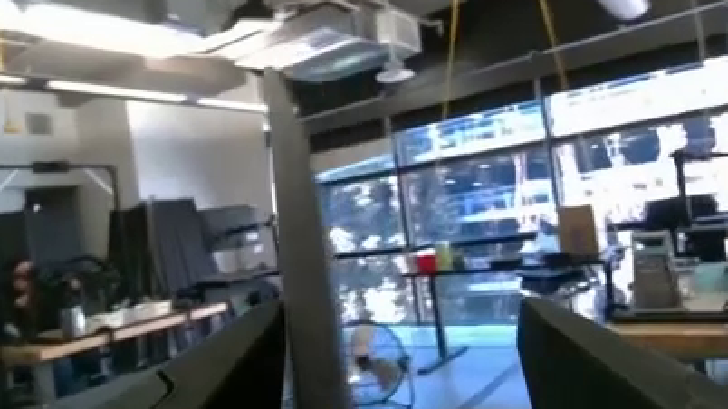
Query: Check whether the distance from the camera to point column 364, row 250 exceeds 4m.
A: Yes
B: No
Result: A
Query: Find the distance between point column 384, row 368 and the camera.
A: 3.83m
B: 2.31m
Result: A
Query: What distance is point column 509, row 15 from the camera at?
A: 7.08m
B: 4.69m
Result: B
Query: Depth estimate for point column 596, row 24, please.
A: 4.29m
B: 7.67m
Result: A
